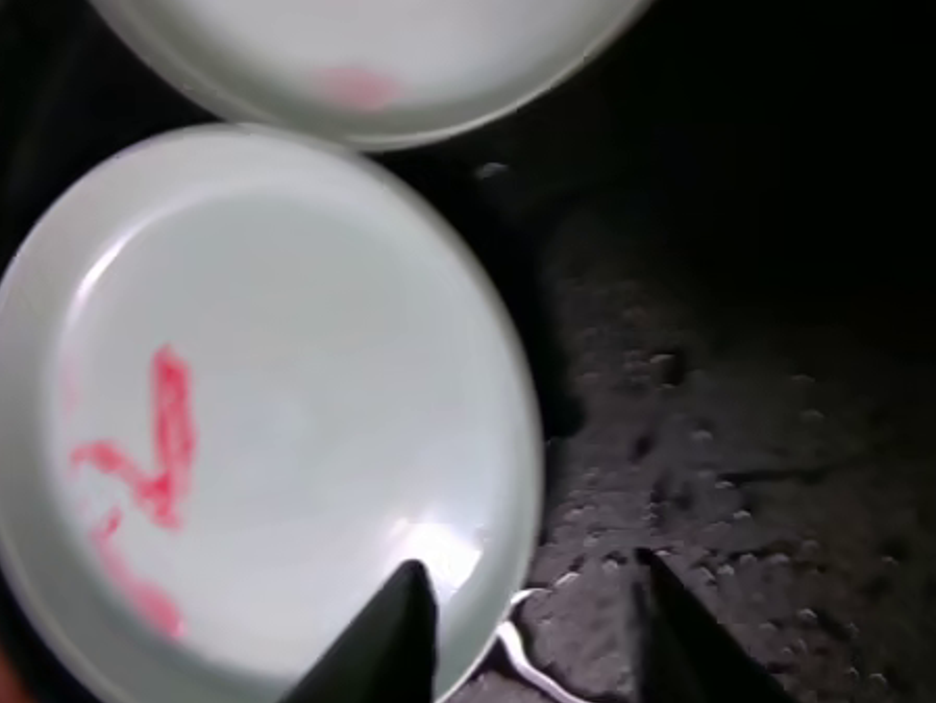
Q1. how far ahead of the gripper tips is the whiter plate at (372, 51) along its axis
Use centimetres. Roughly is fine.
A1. The whiter plate at (372, 51): 13 centimetres.

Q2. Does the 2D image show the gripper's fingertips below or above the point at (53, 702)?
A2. The gripper's fingertips appear above the point at (53, 702) in the 2D image.

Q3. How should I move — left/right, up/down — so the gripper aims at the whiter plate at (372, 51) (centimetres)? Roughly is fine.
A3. Just 4 centimetres to the left and 7 centimetres up.

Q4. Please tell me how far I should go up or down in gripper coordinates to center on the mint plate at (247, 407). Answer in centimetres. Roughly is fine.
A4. The up/down offset of the mint plate at (247, 407) from the tool axis, in gripper coordinates, is 3 centimetres down.

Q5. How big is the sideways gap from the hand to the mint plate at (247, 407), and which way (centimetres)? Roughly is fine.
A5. Just about 8 centimetres to the left.

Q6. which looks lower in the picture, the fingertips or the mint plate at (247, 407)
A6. The fingertips are lower in the picture.

